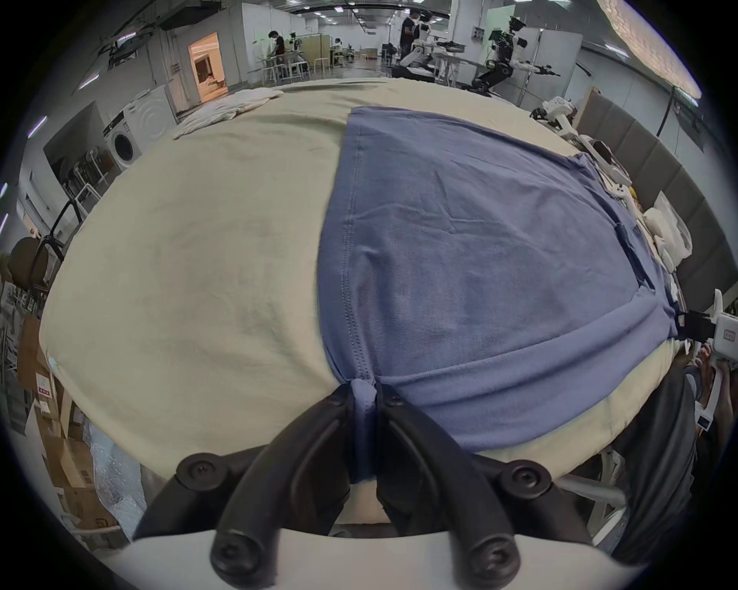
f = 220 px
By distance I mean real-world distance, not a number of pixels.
[INFO] est. distance the spot at column 420, row 158 to the spot at column 311, row 330: 19.4 centimetres
[INFO] farther one between the spot at column 460, row 389 and the spot at column 288, row 220: the spot at column 288, row 220
[INFO] 3D distance between the spot at column 460, row 389 and the spot at column 288, row 220: 15.8 centimetres
